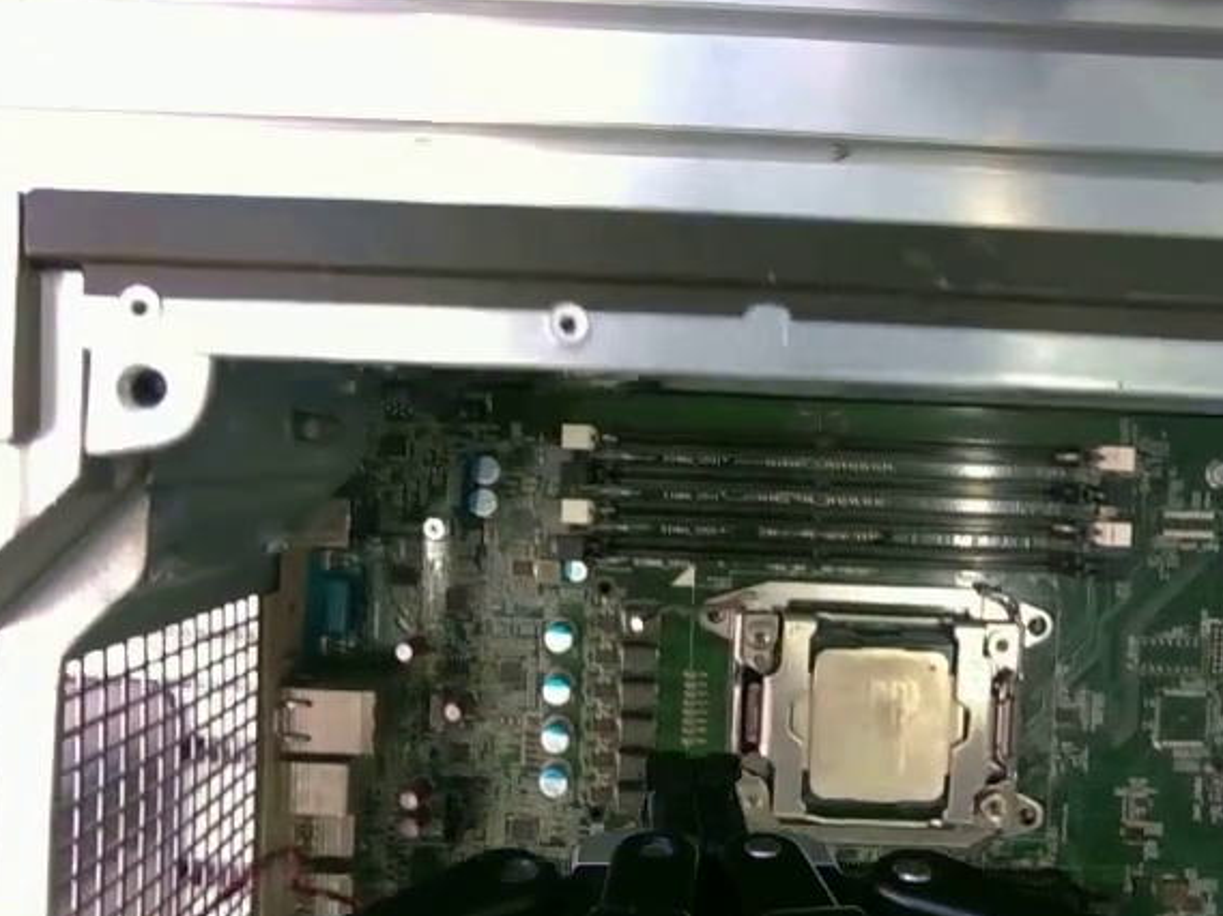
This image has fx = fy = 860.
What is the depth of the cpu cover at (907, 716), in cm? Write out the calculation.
Actual size ≈ 8.1 cm
Opposite edges: (730, 718), (1014, 716)
Size in the image = √((1014 - 730)² + (718 - 716)²) = 284 px
Distance = focal length · actual size / size in the image = 860 · 8.1 / 284 = 24.5 cm
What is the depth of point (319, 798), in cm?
22.1
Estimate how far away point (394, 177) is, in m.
0.272
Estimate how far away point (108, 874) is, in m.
0.150
